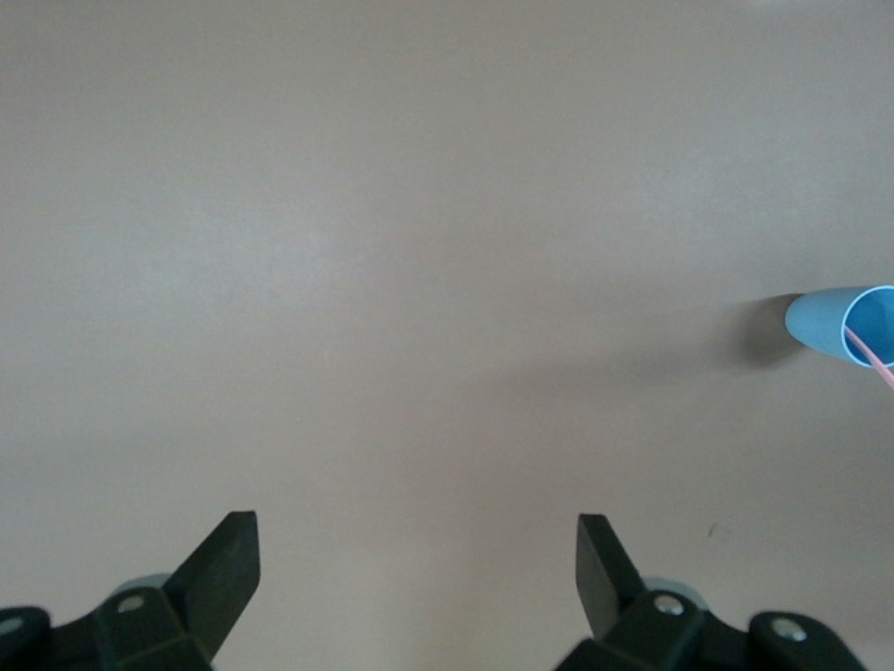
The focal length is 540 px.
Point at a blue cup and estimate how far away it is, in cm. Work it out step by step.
Pixel: (834, 322)
Endpoints: (839, 288), (839, 358)
Apparent size = 358 - 288 = 70 px
Real size ≈ 7.1 cm
Depth = focal length × real size / apparent size = 540 × 7.1 / 70 = 54.8 cm
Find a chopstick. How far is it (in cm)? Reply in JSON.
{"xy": [872, 357], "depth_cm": 50.0}
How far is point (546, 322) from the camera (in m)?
0.595
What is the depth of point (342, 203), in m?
0.573
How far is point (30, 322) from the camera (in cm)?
58.1
